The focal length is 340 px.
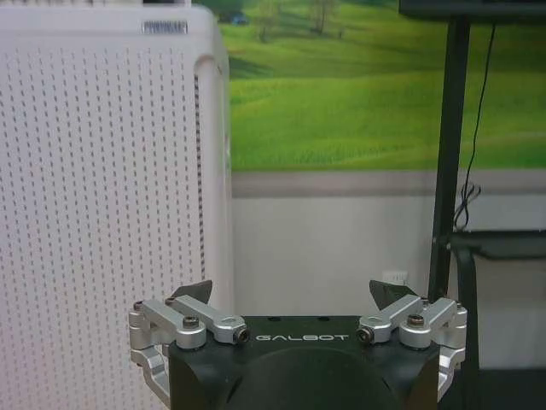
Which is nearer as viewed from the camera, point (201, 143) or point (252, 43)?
point (201, 143)

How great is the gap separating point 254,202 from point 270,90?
0.353m

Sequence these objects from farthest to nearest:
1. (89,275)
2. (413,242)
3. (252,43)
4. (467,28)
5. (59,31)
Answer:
(413,242) → (252,43) → (467,28) → (89,275) → (59,31)

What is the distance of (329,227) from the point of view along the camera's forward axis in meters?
1.115

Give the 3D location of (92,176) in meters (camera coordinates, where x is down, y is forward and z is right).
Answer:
(-0.055, 0.552, -0.300)

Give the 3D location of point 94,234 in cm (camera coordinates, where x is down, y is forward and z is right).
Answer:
(4.1, 56.8, -30.6)

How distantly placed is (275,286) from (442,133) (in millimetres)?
699

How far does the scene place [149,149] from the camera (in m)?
0.548

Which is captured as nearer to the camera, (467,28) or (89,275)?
(89,275)

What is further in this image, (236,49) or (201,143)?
(236,49)

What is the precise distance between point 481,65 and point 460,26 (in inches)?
8.77

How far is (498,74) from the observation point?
3.409 feet

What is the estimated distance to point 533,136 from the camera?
1071 mm

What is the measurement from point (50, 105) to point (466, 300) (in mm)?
995

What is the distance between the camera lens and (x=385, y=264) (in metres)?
1.139

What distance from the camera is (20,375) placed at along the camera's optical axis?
23.97 inches

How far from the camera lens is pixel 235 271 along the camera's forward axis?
44.77 inches

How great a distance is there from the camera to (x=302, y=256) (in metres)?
1.131

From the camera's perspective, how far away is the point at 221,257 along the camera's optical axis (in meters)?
0.630

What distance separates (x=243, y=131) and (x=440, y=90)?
62.9 centimetres

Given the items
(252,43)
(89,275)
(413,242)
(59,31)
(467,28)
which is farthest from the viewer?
(413,242)

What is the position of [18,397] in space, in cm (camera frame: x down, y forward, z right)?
(34.5, 61.6, -47.2)

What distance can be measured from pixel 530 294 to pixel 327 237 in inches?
29.30
